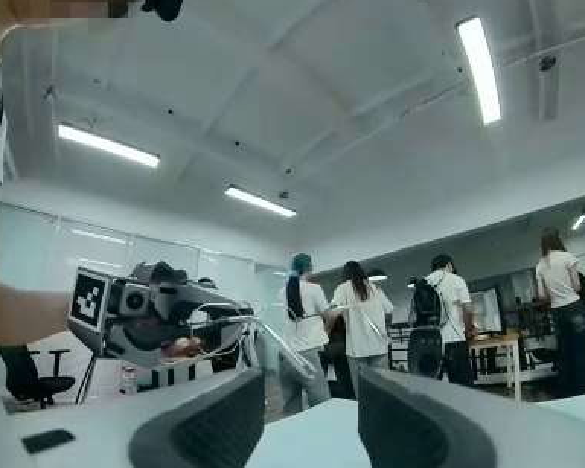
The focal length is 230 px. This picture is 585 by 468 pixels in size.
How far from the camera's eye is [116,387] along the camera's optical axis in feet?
7.034

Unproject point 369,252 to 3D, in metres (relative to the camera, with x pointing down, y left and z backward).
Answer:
(0.307, -1.344, -3.886)

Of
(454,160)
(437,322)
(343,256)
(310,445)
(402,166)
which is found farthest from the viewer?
(343,256)

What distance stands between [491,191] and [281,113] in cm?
315.2

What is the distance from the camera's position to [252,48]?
92.16 inches

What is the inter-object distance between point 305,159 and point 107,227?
11.478ft

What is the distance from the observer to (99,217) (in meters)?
3.196

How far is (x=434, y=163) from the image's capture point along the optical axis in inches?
129.41

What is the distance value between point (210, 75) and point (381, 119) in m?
2.425

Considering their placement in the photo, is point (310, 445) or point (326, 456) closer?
point (326, 456)

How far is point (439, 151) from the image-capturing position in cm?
324.5

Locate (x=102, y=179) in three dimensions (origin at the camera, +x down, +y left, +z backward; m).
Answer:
(-1.009, 3.245, -3.353)

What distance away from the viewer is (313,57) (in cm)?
243.8

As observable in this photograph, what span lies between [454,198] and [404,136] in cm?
122.8

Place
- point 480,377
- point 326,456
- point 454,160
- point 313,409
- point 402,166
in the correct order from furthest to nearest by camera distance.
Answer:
point 402,166 → point 454,160 → point 480,377 → point 313,409 → point 326,456

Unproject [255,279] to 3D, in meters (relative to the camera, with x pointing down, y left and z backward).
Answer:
(0.927, 0.770, -4.622)

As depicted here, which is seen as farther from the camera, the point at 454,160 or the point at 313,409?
the point at 454,160

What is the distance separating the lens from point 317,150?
3.787 m

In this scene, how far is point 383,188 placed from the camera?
3.953 meters

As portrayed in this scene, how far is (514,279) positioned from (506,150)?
4203 mm

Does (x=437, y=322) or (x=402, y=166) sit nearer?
(x=437, y=322)

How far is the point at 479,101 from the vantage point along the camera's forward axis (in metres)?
1.625

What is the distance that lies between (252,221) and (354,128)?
2.858 metres
